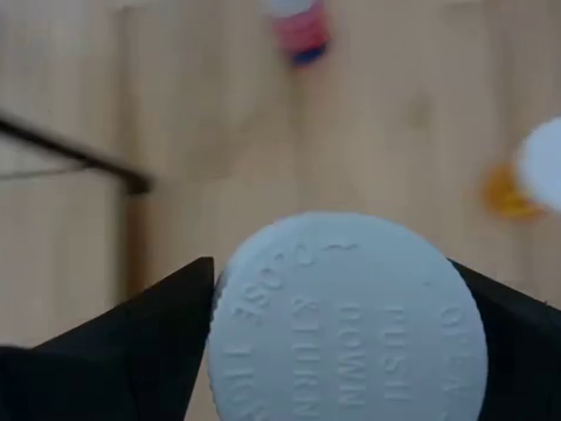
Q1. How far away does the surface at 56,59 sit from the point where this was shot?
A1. 13.3 in

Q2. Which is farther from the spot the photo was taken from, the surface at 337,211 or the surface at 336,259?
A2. the surface at 337,211

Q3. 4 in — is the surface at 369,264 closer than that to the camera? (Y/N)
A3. Y

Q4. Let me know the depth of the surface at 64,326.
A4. 9.7 in

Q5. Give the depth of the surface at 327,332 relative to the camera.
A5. 2.7 in

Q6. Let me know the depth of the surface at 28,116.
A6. 12.9 in

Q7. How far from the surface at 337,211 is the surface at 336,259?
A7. 7.5 in

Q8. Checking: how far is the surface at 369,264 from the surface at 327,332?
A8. 0.6 in

